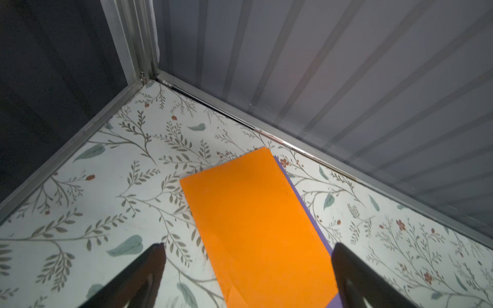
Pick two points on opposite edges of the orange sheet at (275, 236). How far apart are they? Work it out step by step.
True size ~ 16.2 cm
Endpoints: (210, 262), (316, 221)
Size in pixels = sqrt((316 - 210)**2 + (262 - 221)**2) = 114 px
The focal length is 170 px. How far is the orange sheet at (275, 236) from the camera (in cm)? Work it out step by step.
Distance = focal length * true size / size in pixels = 170 * 16.2 / 114 = 24.2 cm
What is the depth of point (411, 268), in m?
0.279
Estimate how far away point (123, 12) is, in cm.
21.8
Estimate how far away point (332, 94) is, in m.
0.268
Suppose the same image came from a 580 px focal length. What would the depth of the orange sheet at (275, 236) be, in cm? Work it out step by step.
Distance = focal length * true size / size in pixels = 580 * 16.2 / 114 = 82.4 cm
